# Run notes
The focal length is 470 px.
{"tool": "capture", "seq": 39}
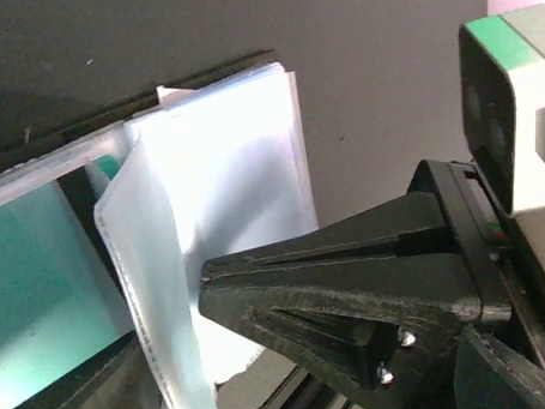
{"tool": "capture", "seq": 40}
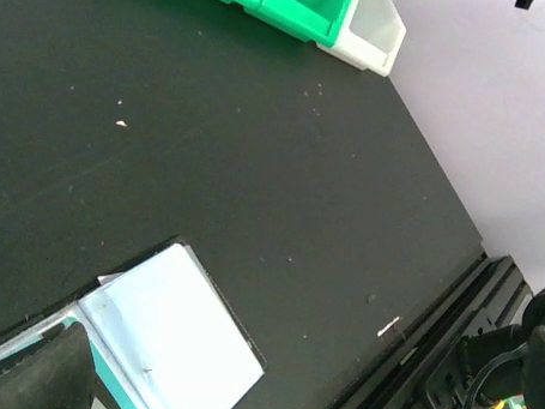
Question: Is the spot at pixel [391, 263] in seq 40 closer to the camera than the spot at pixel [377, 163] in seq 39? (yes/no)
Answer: No

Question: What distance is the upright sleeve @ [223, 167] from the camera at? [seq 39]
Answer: Roughly 6.1in

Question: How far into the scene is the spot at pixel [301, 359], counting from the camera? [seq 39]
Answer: Roughly 6.0in

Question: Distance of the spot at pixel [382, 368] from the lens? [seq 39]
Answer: Roughly 5.8in

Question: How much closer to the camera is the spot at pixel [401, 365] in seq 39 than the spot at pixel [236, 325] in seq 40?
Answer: 6.6in

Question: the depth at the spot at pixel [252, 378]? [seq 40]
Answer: Roughly 11.1in

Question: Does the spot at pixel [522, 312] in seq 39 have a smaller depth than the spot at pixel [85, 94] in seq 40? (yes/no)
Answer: Yes

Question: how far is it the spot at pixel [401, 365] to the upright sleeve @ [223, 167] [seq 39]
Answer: Roughly 3.3in

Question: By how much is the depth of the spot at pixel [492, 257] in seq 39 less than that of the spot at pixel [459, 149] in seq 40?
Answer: 23.4in

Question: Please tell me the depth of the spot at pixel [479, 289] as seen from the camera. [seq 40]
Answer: Roughly 22.8in

